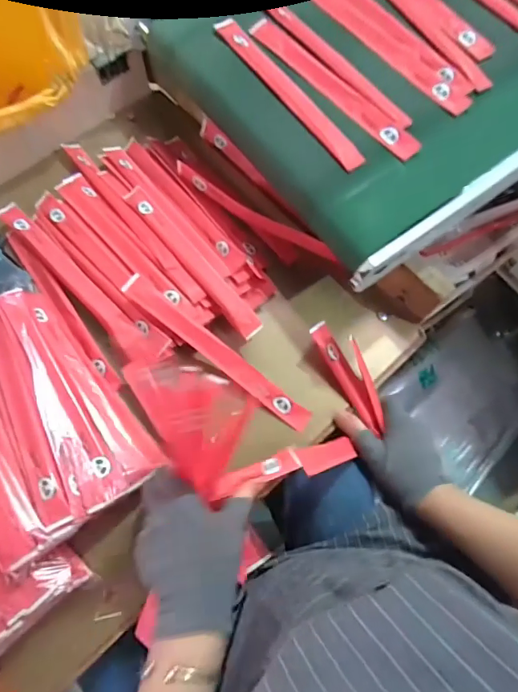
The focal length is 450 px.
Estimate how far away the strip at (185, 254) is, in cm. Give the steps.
Endpoints: (129, 192), (256, 333)
Real size ≈ 21.3 cm
Size in the image = √((256 - 129)² + (333 - 192)²) = 190 px
Distance from the camera = focal length · real size / size in the image = 450 · 21.3 / 190 = 50.4 cm
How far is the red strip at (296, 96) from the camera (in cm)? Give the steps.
Endpoints: (221, 22), (359, 167)
Real size ≈ 21.4 cm
Size in the image = √((359 - 221)² + (167 - 22)²) = 200 px
Distance from the camera = focal length · real size / size in the image = 450 · 21.4 / 200 = 48.1 cm
